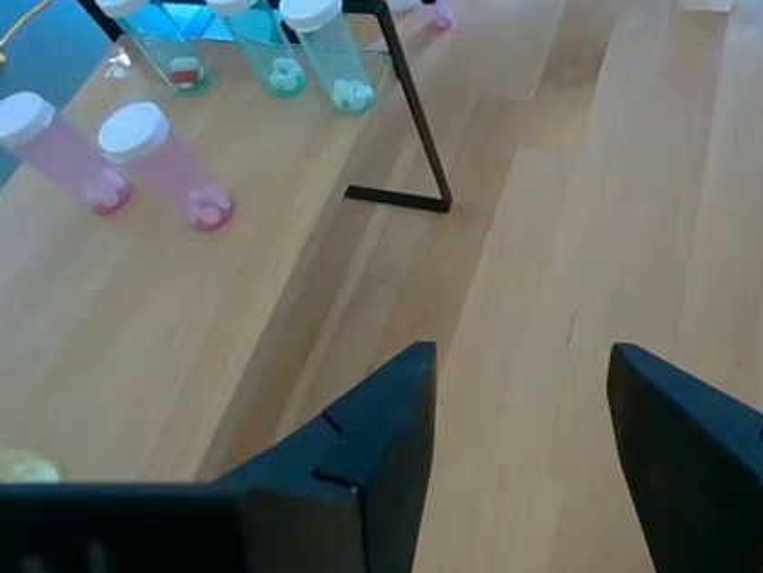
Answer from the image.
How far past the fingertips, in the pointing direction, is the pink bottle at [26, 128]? 0.162 meters more.
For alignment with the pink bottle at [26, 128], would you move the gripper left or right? Left, I think.
